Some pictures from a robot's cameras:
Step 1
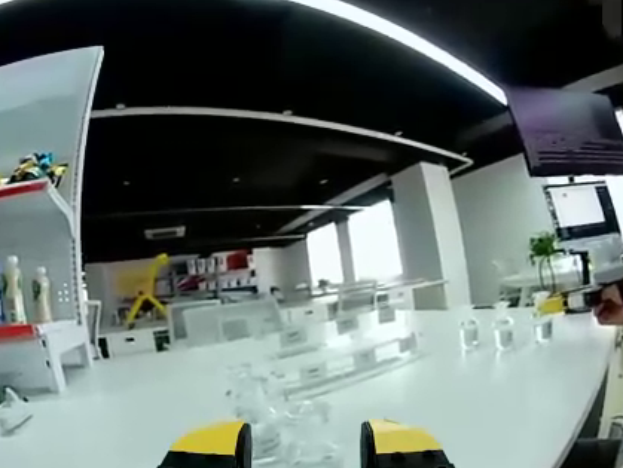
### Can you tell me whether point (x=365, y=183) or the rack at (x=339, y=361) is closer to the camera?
The rack at (x=339, y=361).

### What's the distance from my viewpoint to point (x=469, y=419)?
About 1.0 feet.

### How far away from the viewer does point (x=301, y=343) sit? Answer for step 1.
About 1.8 feet.

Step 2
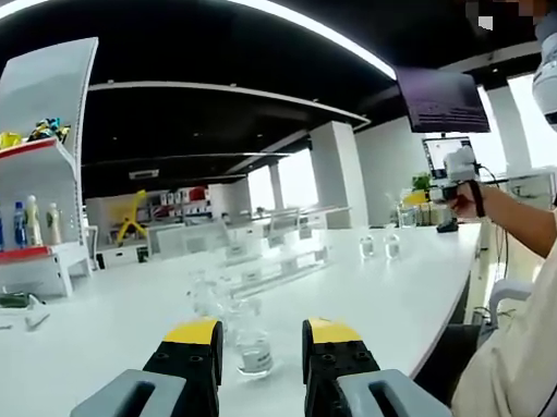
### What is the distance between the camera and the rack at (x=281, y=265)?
About 1.9 feet.

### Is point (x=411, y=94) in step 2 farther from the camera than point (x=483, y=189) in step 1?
No.

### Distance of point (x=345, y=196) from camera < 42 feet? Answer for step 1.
Yes.

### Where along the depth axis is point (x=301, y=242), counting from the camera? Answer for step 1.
About 19.9 feet.

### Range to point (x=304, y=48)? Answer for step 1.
About 8.1 feet.

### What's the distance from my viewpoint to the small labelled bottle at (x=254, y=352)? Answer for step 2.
About 0.7 feet.

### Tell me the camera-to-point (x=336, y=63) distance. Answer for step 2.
About 9.4 feet.

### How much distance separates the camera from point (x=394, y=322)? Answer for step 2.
About 0.9 feet.

